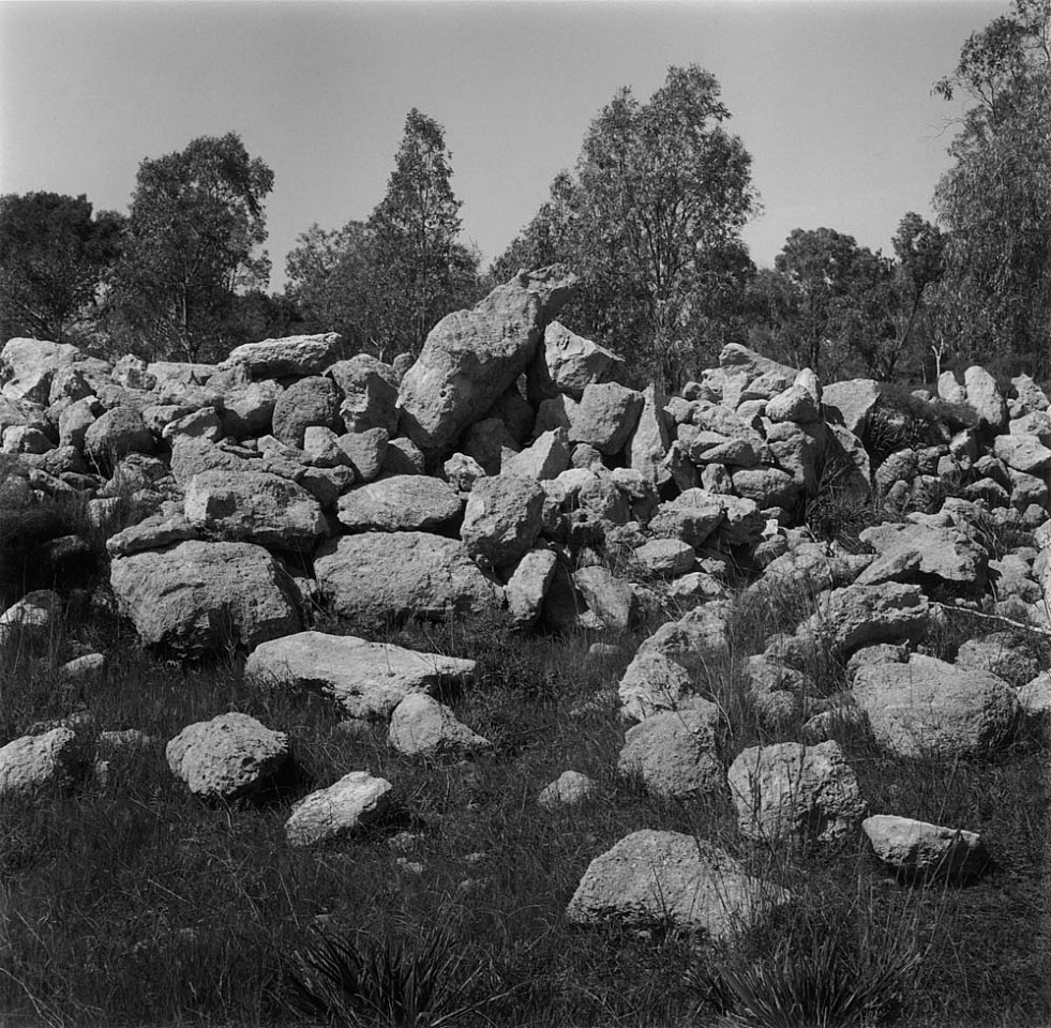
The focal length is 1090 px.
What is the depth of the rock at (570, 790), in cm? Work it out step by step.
Endpoints: (546, 809), (587, 776)
True size: about 27.0 cm
Size in the image = sqrt((587 - 546)^2 + (809 - 776)^2) = 53 px
Depth = focal length * true size / size in the image = 1090 * 27.0 / 53 = 555.3 cm
